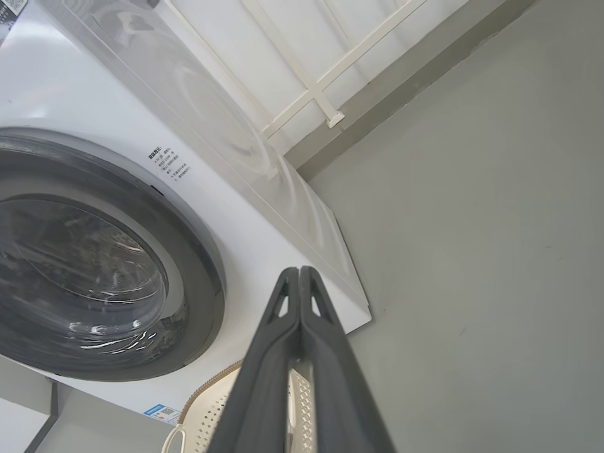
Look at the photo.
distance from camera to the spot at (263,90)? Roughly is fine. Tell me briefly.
Looking through the camera, the spot at (263,90) is about 105 centimeters away.

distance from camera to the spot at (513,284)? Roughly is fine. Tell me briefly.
Looking through the camera, the spot at (513,284) is about 48 centimeters away.

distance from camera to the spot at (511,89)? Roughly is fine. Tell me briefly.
Looking through the camera, the spot at (511,89) is about 75 centimeters away.

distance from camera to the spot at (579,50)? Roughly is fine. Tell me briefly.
Looking through the camera, the spot at (579,50) is about 68 centimeters away.

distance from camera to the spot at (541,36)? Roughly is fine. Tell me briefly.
Looking through the camera, the spot at (541,36) is about 80 centimeters away.

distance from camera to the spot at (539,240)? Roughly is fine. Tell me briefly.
Looking through the camera, the spot at (539,240) is about 49 centimeters away.

